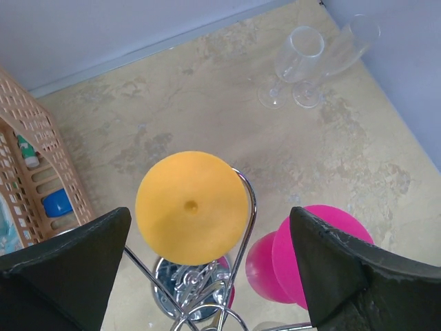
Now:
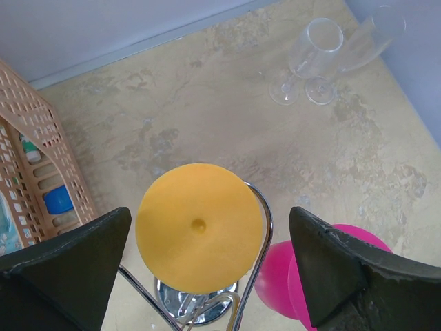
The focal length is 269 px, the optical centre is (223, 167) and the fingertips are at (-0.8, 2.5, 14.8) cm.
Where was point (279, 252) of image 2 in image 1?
[268, 242]
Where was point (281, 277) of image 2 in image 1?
[269, 263]
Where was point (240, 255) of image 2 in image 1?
[230, 232]
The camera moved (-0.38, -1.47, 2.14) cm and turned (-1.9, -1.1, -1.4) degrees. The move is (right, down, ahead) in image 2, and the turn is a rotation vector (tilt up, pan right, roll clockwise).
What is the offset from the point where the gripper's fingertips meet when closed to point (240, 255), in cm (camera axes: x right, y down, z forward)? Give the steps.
Same point in image 1: (230, 232)
Lens distortion: small
Without the rotation = (230, 232) rotated by (1.9, 1.1, 1.4) degrees = (234, 223)
Shift in y = 223 - 255 = -32 px
Pixels from centre = 223 - 167 = 56 px
Depth = (focal length × move down - pixels from centre × move ahead) / shift = (269 × (-1.47) - 56 × 2.14) / (-32) = (-395.43 - 119.84) / (-32) = -515.27 / (-32) = 16.1 cm
Right of the camera = (x - centre x) × depth / focal length = (240 - 223) × 16.1 / 269 = 1.0 cm
Down from the camera = (y - centre y) × depth / focal length = (255 - 167) × 16.1 / 269 = 5.3 cm
From the fingertips = (right, down, depth) - fingertips = (1.0, 5.3, 16.1) - (-0.8, 2.5, 14.8) = (1.8, 2.8, 1.3) cm
Between the fingers? no
